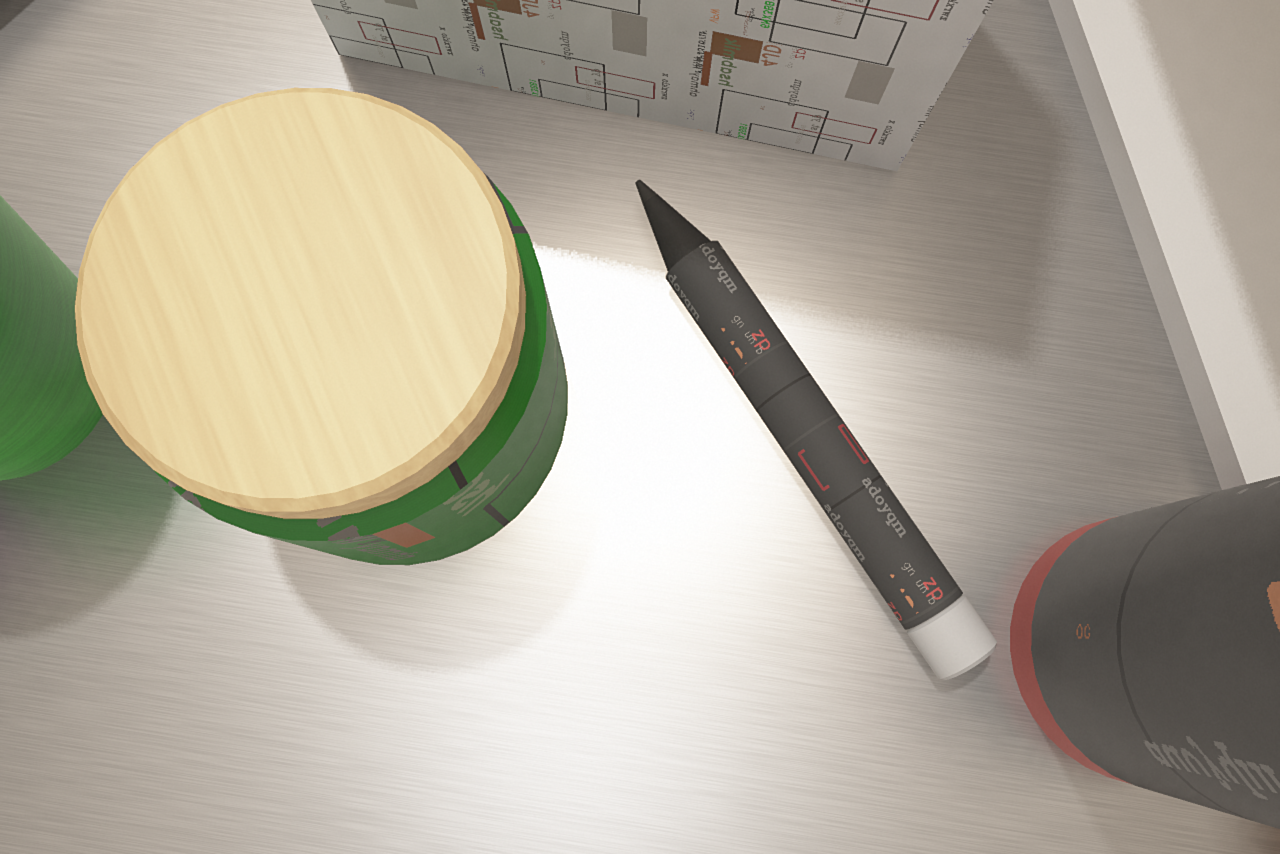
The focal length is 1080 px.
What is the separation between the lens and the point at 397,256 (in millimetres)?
188

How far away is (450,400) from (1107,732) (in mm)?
151

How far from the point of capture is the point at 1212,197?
0.28 m

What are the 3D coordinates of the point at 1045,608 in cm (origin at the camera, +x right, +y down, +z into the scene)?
(9.4, 4.2, 24.9)

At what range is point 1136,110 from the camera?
28.4cm

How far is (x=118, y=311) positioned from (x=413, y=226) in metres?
0.05

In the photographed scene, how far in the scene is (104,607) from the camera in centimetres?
27.0

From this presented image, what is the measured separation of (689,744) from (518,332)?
12.4cm

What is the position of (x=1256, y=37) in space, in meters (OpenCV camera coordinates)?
(0.165, -0.104, 0.289)

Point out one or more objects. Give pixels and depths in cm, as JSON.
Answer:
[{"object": "jar", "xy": [325, 328], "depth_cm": 18.5}]

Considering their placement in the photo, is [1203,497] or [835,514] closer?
[1203,497]

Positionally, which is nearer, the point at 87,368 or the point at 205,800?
the point at 87,368

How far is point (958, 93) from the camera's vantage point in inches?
11.71

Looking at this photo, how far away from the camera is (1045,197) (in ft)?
0.96

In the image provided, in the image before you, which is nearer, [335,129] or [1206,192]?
[335,129]

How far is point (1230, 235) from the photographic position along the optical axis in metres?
0.28

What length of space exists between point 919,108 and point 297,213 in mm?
150

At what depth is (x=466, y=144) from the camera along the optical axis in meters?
0.29
